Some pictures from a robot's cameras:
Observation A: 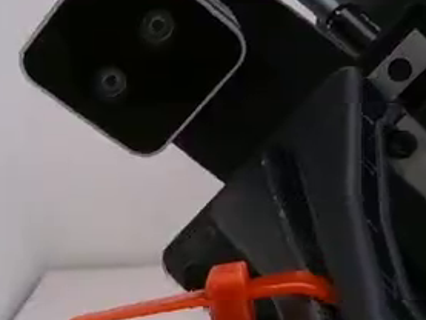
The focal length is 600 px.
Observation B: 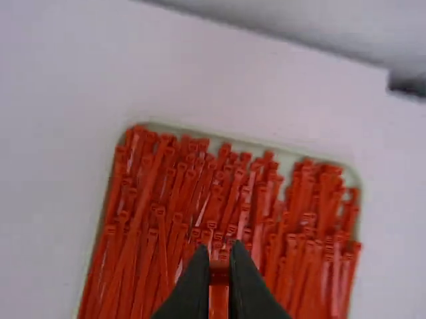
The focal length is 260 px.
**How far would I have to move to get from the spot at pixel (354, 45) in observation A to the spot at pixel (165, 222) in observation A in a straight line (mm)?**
The distance is about 816 millimetres.

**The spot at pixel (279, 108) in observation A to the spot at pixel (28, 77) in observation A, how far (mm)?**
It's about 64 millimetres.

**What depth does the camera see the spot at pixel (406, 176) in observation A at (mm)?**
Depth: 128 millimetres.

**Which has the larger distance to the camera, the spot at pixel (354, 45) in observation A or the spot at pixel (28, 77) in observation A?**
That's the spot at pixel (354, 45) in observation A.

